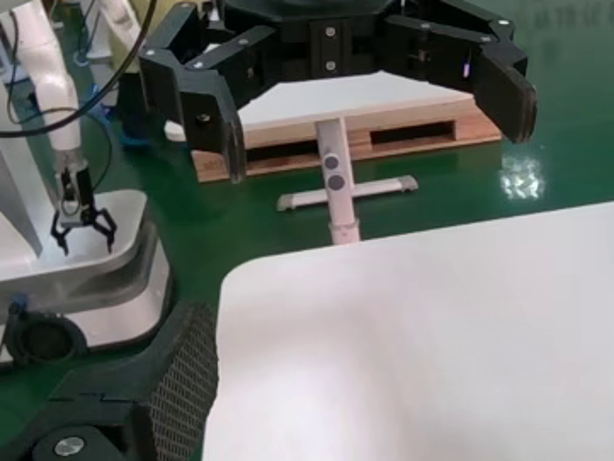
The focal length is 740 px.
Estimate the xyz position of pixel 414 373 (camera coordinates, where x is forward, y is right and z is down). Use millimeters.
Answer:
(677, 100, 133)

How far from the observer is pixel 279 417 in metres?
0.65

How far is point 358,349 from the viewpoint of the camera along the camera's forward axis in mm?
715

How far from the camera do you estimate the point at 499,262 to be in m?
0.82

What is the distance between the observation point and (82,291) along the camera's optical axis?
73.37 inches

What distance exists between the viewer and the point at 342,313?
76.5 centimetres

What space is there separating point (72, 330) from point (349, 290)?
1235 millimetres

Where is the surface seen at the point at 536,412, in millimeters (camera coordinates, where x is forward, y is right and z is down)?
(615, 199, 158)

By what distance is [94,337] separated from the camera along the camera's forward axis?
192.5 centimetres

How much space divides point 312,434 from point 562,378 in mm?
232

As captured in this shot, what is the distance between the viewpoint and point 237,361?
716 mm

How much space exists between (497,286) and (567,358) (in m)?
0.13

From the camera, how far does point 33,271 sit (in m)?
1.76

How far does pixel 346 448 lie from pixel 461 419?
0.10 meters

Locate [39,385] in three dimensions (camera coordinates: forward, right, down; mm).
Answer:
(1836, -625, 371)

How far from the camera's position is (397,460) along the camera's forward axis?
1.925ft
